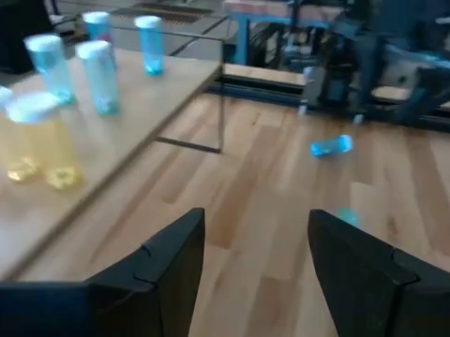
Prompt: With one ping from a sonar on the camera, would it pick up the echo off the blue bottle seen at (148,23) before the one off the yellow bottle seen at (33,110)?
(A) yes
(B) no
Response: (B)

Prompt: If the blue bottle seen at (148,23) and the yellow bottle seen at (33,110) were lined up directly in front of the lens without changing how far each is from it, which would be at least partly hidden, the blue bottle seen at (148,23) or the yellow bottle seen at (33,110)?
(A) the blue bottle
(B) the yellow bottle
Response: (A)

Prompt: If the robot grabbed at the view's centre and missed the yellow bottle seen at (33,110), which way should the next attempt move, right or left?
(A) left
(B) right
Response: (A)

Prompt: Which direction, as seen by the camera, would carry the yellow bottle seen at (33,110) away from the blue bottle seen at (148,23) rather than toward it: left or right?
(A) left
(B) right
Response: (A)

